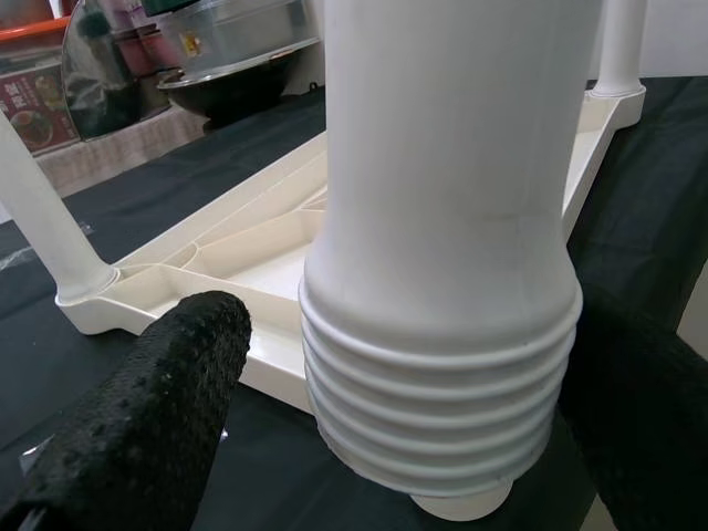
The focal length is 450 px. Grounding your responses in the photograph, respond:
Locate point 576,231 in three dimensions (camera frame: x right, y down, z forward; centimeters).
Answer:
(18.1, -2.8, 36.7)

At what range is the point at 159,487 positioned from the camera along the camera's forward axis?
0.200 feet

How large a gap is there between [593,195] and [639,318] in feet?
1.258

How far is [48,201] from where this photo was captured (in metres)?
0.371

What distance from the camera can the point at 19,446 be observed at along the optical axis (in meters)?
0.307

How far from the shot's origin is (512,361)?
6.1 cm

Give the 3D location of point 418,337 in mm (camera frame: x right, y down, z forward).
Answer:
(8, 10, 61)

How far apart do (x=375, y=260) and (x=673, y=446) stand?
0.157ft

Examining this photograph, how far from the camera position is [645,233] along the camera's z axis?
34.3 cm

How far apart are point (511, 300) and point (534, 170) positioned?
0.017m

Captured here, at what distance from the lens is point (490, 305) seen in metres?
0.060

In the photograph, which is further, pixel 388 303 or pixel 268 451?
pixel 268 451

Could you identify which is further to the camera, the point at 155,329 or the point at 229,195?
the point at 229,195

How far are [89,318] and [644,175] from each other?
52.4cm

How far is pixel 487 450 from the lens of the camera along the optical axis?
0.066 meters

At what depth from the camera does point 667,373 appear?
6.4 cm

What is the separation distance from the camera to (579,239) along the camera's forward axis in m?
0.357

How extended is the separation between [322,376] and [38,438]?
0.336 meters

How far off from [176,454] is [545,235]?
61 millimetres

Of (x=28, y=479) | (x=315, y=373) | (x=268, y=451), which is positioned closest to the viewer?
(x=28, y=479)

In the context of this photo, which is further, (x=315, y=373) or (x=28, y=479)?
(x=315, y=373)

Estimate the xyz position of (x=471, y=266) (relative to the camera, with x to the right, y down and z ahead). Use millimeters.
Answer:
(15, 0, 59)

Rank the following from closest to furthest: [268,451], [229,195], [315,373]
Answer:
[315,373] → [268,451] → [229,195]
